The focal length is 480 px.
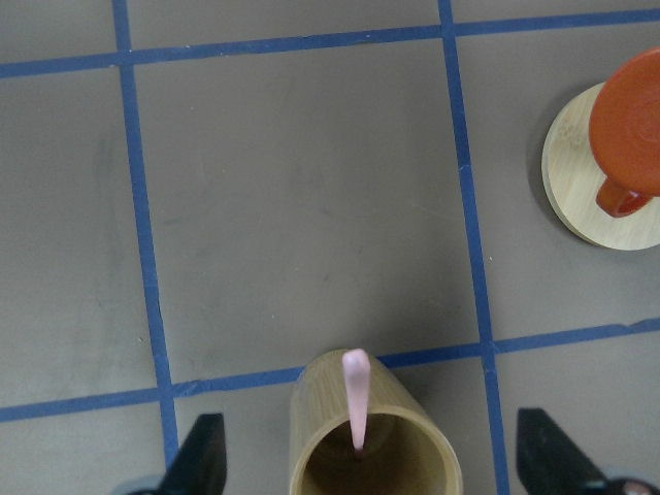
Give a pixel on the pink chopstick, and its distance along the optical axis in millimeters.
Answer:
(356, 396), 168 millimeters

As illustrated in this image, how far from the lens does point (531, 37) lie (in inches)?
14.24

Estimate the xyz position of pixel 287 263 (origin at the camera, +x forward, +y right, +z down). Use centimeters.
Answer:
(34.8, -3.3, 1.2)

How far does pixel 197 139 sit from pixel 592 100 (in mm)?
289

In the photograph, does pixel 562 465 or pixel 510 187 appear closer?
pixel 562 465

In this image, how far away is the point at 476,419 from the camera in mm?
357

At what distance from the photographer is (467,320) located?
1.172 ft

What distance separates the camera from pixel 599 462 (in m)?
0.36

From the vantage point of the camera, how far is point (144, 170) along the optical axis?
1.118ft

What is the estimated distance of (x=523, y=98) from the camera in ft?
1.19

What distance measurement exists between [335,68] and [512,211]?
16.9 centimetres

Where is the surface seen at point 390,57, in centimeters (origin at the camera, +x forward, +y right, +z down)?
(35.4, 4.3, -14.0)

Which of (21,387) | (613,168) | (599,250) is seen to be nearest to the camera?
(613,168)

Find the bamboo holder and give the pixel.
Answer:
(413, 400)

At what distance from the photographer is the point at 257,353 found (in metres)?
0.35

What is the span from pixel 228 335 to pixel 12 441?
0.17 m

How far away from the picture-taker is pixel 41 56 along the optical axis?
1.103 feet

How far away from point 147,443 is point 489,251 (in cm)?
28.4
